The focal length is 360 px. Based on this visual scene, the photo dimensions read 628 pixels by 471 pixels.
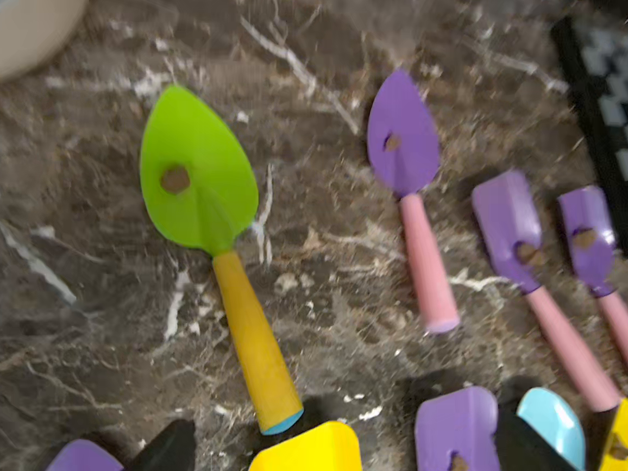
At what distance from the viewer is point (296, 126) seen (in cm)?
29.4

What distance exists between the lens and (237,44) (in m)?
0.30

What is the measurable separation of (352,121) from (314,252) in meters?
0.12

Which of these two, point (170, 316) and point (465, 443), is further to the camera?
point (465, 443)

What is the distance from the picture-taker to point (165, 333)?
22.9cm

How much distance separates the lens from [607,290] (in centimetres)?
34.2

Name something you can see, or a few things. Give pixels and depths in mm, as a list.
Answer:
- hand trowel (198, 179): 256 mm

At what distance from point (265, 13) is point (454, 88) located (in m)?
0.20

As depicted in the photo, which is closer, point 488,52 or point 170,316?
point 170,316

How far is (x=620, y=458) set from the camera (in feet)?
0.96

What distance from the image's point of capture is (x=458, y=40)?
0.39 m

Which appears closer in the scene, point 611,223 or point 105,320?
point 105,320

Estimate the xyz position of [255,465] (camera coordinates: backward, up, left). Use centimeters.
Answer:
(-20.5, -11.7, 3.1)

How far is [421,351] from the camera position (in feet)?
0.91

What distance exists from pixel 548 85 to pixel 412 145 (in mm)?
241

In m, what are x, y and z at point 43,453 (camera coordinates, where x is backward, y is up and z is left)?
(-0.199, -0.104, 0.136)

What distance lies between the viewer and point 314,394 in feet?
0.81

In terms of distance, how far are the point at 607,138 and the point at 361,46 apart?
0.30m
